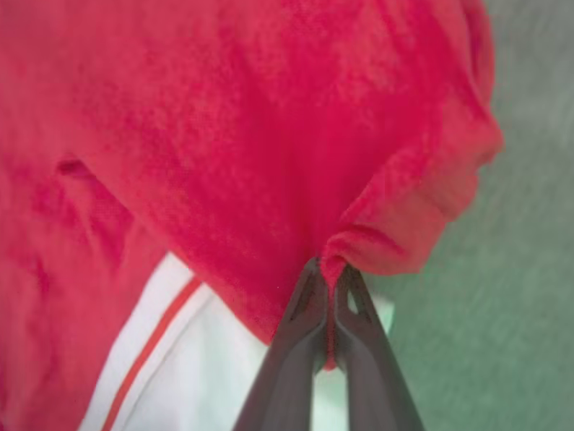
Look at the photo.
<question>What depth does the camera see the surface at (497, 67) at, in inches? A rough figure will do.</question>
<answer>Depth: 3 in.</answer>
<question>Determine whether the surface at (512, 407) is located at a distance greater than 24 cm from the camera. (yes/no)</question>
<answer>no</answer>
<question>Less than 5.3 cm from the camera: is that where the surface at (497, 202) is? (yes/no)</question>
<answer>no</answer>
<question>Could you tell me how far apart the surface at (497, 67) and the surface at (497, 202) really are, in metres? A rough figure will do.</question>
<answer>Looks like 0.04 m.</answer>
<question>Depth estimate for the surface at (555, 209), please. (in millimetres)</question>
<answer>The surface at (555, 209) sits about 85 mm away.</answer>
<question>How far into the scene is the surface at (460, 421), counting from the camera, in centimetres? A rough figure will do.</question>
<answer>The camera is 10 cm from the surface at (460, 421).</answer>
